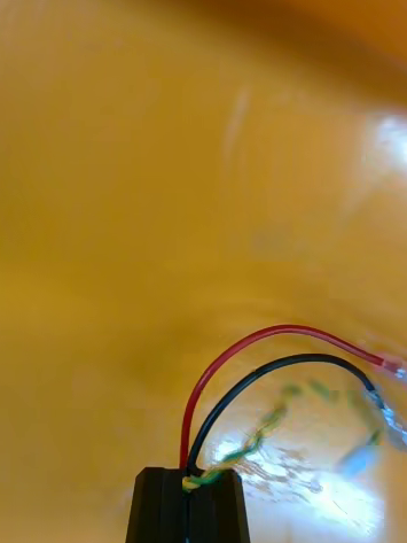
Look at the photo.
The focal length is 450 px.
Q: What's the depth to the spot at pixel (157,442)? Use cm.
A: 12.9
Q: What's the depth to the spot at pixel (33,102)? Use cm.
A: 9.7
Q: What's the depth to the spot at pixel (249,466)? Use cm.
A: 13.4
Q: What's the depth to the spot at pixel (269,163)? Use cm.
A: 10.4
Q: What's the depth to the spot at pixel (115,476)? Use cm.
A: 13.3
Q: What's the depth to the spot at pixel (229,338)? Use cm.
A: 11.9
